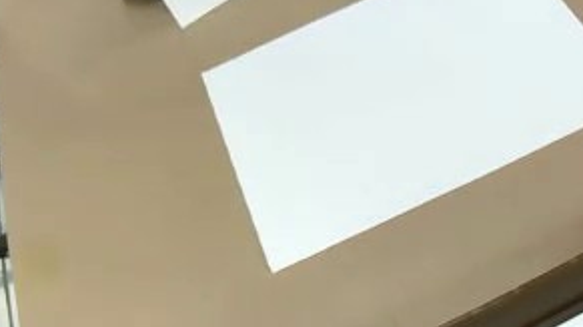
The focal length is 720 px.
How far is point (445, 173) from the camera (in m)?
0.500
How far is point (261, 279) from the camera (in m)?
0.488
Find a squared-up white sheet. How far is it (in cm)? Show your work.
Position in the image: (463, 69)
Opposite edges: (237, 173), (576, 17)
Apparent size = √((576 - 237)² + (173 - 17)²) = 373 px
Actual size ≈ 29.3 cm
Distance from the camera = focal length × actual size / apparent size = 720 × 29.3 / 373 = 56.6 cm
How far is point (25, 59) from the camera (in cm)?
68.1
